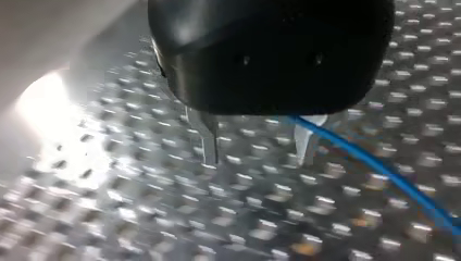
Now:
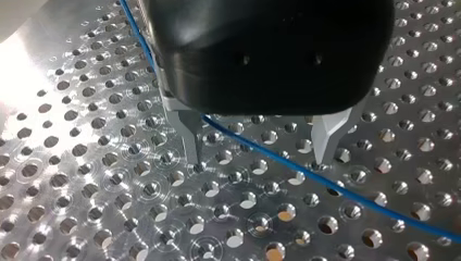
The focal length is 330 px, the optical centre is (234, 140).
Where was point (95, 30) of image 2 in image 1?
[137, 61]
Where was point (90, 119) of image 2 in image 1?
[131, 149]
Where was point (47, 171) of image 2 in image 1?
[82, 206]
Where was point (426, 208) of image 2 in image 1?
out of view
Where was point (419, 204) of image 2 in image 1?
out of view
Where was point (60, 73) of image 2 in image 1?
[101, 103]
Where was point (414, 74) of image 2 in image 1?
out of view
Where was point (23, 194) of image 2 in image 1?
[55, 231]
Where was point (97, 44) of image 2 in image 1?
[139, 74]
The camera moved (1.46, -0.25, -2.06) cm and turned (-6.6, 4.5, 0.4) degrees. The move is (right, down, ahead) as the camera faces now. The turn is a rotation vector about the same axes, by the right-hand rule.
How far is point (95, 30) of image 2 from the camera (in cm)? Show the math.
Match in image 1: (137, 61)
Lens distortion: small
With the camera's turn undone = (137, 61) rotated by (6.6, -4.5, -0.4) degrees = (103, 17)
Disparity in y = 17 - 30 = -13 px
Pixels from centre = 17 - 140 = -123 px
Depth = (focal length * move down - pixels from centre * move ahead) / disparity = (330 * (-0.25) - (-123) * (-2.06)) / (-13) = (-82.5 - 253.38) / (-13) = -335.88 / (-13) = 25.8 cm
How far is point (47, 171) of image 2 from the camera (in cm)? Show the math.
Match in image 1: (82, 206)
Lens distortion: small
With the camera's turn undone = (82, 206) rotated by (6.6, -4.5, -0.4) degrees = (53, 170)
Disparity in x = 53 - 47 = 6 px, too small to triangulate
Estimated depth: about 18.6 cm
